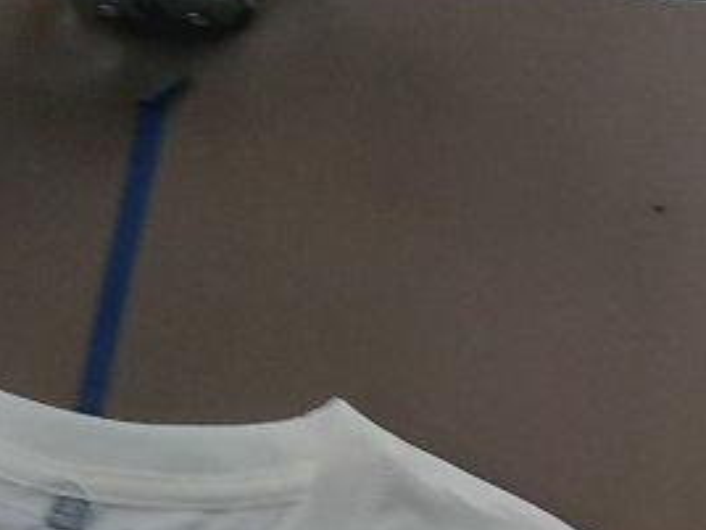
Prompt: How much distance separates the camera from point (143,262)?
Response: 44.8 cm.

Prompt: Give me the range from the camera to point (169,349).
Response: 43.7 cm.

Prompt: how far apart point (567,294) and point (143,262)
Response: 15.0 cm.

